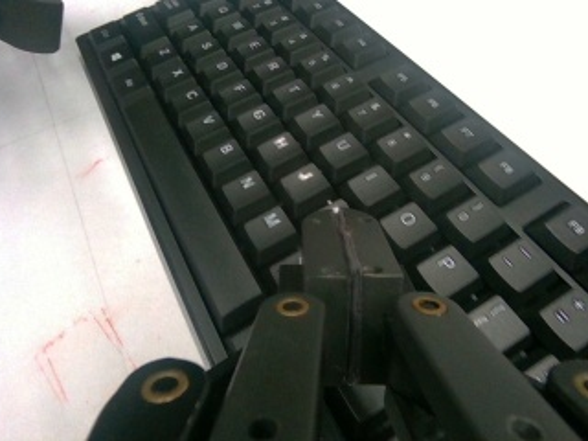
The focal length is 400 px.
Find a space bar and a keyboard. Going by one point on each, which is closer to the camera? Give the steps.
Space bar: pixel (228, 289), depth: about 12.4 cm
Keyboard: pixel (278, 116), depth: about 16.6 cm
Depths: 12.4 < 16.6
Closer: space bar
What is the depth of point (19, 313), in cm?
14.5
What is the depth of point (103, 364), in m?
0.133
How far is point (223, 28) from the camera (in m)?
0.194
